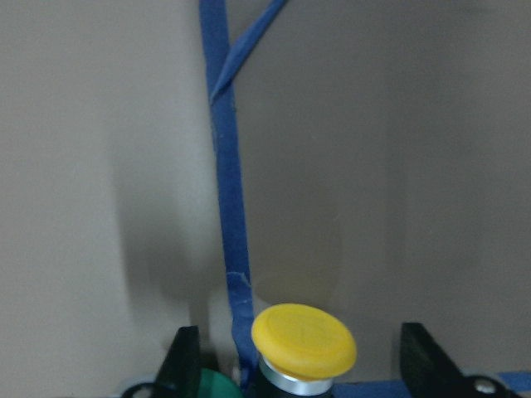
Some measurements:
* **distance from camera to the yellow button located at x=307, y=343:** 142mm
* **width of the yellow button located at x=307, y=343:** 40mm
